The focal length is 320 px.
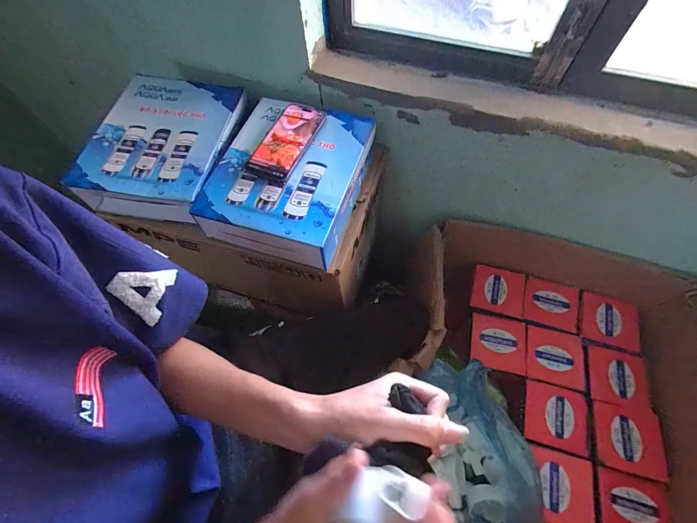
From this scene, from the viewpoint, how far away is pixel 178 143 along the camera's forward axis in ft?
1.840

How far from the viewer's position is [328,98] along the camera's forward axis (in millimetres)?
597

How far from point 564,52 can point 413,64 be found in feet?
0.742

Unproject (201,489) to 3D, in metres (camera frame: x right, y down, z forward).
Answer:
(-0.157, 0.244, 0.345)

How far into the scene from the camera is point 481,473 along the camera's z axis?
632mm

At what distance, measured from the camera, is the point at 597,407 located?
67.6 centimetres

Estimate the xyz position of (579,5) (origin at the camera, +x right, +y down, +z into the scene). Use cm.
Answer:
(31.4, -34.9, 43.9)

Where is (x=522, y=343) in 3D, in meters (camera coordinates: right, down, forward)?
(0.398, 0.188, 0.739)

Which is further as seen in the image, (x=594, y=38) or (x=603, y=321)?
(x=603, y=321)

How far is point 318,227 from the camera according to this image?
46.3 cm

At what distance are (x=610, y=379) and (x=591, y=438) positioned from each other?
141 millimetres

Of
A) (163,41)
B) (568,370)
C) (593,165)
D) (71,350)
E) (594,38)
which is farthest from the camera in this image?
(568,370)

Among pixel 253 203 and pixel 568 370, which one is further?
pixel 568 370

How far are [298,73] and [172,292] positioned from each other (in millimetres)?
479

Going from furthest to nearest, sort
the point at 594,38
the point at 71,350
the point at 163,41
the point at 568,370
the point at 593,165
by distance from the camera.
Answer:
the point at 568,370
the point at 163,41
the point at 593,165
the point at 594,38
the point at 71,350

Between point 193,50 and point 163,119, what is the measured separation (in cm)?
13.6

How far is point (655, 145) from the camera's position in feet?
1.564

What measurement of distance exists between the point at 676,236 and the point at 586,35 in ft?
1.278

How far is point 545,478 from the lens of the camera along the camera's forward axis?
0.615 meters

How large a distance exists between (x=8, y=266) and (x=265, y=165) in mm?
363

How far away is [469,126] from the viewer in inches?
21.26

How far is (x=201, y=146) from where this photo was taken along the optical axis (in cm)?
55.6

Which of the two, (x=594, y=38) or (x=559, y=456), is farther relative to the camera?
(x=559, y=456)
